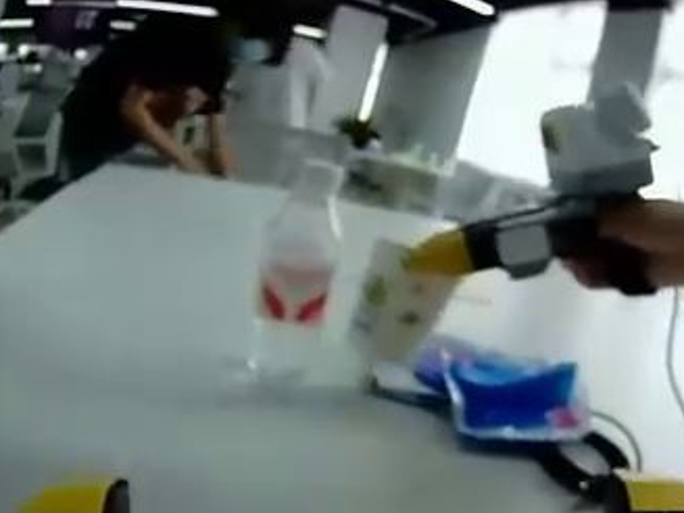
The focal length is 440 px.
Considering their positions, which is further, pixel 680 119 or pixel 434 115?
pixel 434 115

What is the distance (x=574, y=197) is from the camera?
0.874ft

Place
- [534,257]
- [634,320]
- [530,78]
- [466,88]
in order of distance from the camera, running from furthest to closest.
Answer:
1. [466,88]
2. [530,78]
3. [634,320]
4. [534,257]

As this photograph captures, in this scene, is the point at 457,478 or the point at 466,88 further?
the point at 466,88

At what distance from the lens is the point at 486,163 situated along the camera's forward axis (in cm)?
406.7

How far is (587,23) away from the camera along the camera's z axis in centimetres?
289.1

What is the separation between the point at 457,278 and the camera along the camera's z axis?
296mm

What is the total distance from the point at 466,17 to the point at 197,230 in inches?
203.18

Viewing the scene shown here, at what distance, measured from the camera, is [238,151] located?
4.744 ft

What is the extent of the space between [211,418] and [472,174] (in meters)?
3.189

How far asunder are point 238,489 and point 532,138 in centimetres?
385.8

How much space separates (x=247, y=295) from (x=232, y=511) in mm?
300

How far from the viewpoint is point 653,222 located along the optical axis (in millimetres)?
236

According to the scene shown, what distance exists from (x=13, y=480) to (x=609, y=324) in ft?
3.009

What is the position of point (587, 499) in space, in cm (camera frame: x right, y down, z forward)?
(19.6, 19.0, 27.5)

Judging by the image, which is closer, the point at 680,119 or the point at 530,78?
the point at 680,119

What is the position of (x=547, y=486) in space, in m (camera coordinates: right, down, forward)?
(0.161, 0.177, 0.286)

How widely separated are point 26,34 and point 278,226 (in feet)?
19.579

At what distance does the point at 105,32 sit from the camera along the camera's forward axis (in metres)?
2.750

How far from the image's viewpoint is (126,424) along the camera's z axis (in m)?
0.257

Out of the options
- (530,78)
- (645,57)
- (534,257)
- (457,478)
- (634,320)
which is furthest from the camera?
(530,78)

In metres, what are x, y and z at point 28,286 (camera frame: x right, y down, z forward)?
(-0.329, 0.024, 0.380)

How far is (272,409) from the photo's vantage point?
1.041 ft
